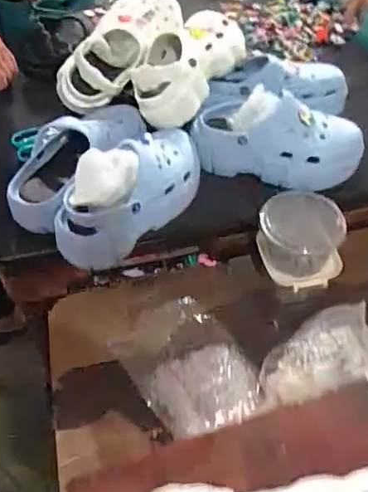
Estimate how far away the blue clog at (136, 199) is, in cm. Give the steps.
Endpoints: (56, 245), (191, 138)
True size ≈ 24.5 cm
Size in pixels = sqrt((191 - 56)^2 + (245 - 138)^2) = 172 px
Focal length ≈ 510 px
Depth = focal length * true size / size in pixels = 510 * 24.5 / 172 = 72.6 cm
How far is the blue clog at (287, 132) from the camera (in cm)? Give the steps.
Endpoints: (193, 120), (362, 156)
True size ≈ 27.0 cm
Size in pixels = sqrt((362 - 193)^2 + (156 - 120)^2) = 173 px
Depth = focal length * true size / size in pixels = 510 * 27.0 / 173 = 79.6 cm
